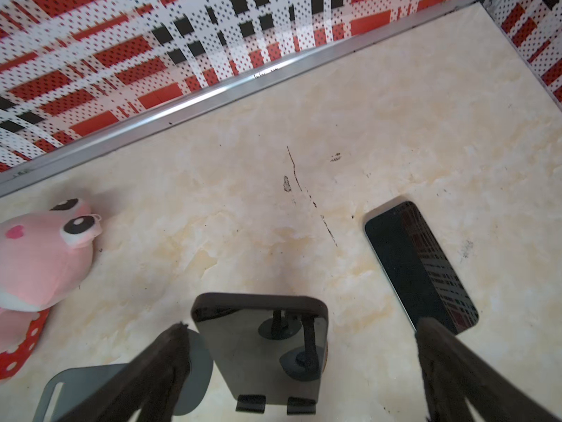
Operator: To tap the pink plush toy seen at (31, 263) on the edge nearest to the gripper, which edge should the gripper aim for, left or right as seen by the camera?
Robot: Right
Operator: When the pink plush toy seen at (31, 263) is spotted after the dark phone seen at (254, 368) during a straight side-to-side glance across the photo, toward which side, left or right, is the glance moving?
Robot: Left
